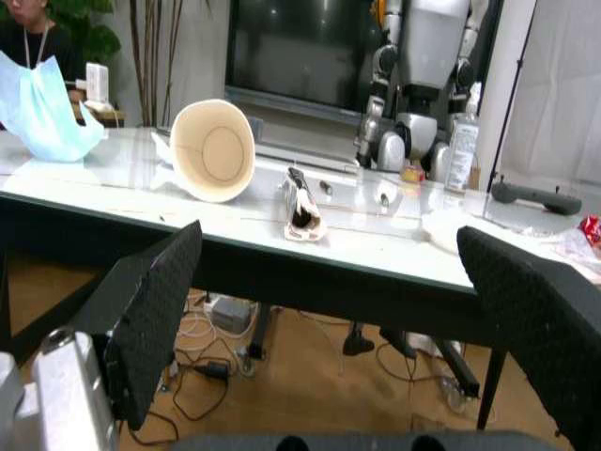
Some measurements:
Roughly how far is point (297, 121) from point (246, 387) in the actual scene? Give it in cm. 180.7 cm
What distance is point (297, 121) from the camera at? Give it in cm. 264.7 cm
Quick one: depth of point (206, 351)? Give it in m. 1.461 m
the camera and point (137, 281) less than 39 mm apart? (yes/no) no
